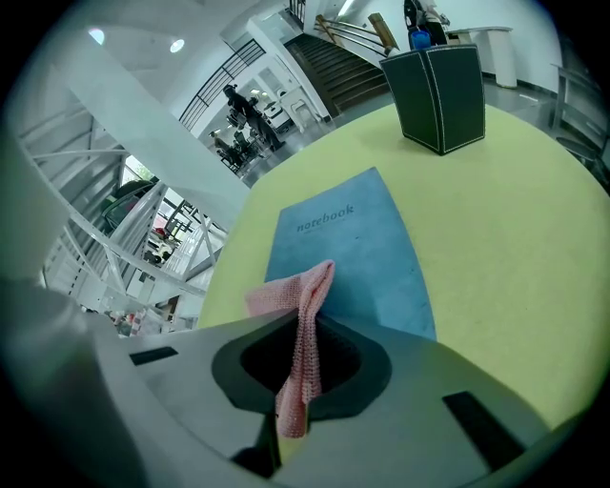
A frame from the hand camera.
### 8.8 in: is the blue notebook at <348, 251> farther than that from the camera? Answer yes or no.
no

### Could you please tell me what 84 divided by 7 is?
It is 12.

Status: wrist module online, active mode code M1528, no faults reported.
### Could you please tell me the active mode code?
It is M1528.

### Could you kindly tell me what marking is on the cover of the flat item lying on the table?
The word "notebook" is printed on its cover.

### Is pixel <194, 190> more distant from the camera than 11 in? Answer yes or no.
yes

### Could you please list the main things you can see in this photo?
I can see a gripper, a cloth, a notebook, a dark holder, a table, a staircase and some railings.

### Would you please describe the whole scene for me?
A gripper is holding a pink cloth above a blue notebook on a yellow-green table, with a dark holder standing further back. Behind the table is a bright indoor space with white walls, a staircase and railings. A dark figure can be seen in the background.

